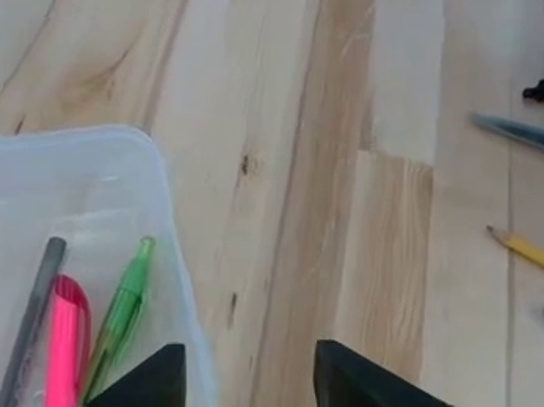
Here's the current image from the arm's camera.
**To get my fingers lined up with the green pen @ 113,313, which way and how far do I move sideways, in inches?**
left 2.0

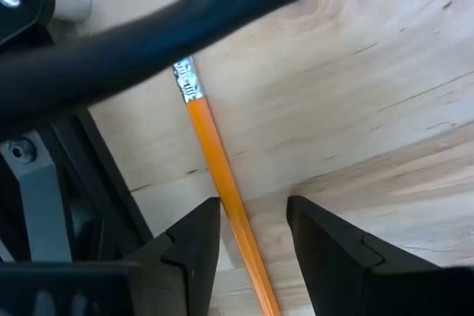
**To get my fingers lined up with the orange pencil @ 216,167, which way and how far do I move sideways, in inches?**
left 0.6

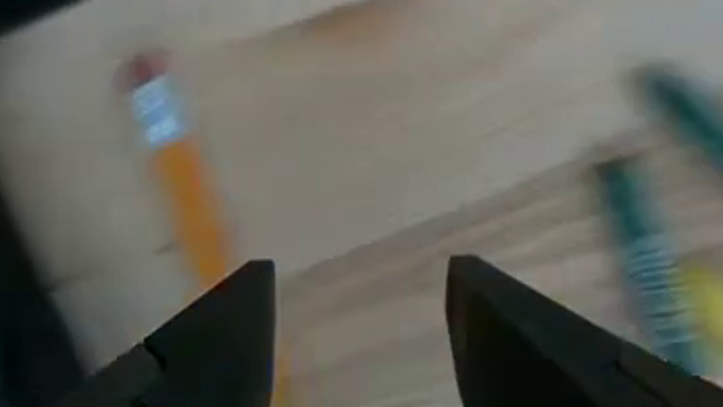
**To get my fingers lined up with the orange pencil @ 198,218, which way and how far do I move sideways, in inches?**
left 1.4

